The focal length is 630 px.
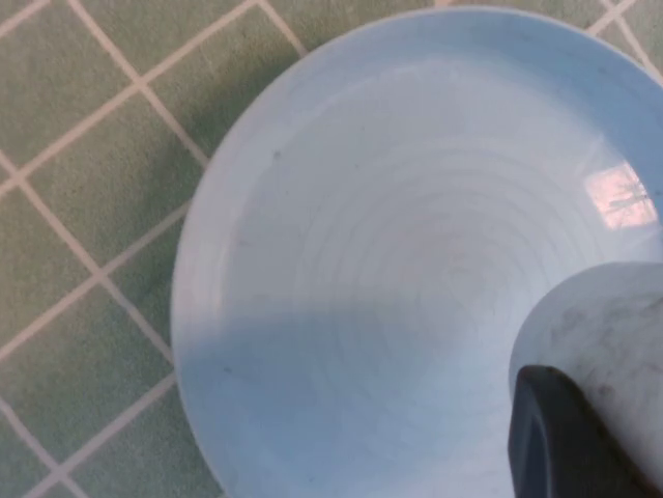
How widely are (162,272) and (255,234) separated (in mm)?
35

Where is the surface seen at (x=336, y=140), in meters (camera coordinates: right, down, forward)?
(0.001, -0.039, 0.213)

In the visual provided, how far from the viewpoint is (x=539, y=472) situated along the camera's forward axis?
100 mm

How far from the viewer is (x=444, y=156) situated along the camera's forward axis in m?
0.22

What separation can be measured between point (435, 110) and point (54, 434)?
0.17m

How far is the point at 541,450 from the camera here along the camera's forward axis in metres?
0.10

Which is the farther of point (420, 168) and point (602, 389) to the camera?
point (420, 168)

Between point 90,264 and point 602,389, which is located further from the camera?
point 90,264

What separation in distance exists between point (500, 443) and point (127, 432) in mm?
126

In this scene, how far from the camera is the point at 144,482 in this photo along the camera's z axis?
21.3cm

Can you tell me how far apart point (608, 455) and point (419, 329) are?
13.2 centimetres

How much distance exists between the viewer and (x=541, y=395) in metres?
0.10

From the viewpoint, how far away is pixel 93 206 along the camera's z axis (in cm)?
21.4

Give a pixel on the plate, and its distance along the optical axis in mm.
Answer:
[363, 249], 214 mm

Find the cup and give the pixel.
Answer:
(606, 322)

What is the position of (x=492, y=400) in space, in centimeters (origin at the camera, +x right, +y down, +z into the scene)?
(5.4, 5.0, 21.8)

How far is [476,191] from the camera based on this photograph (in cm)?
21.9

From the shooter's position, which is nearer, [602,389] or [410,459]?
[602,389]

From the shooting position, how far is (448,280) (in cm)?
21.7
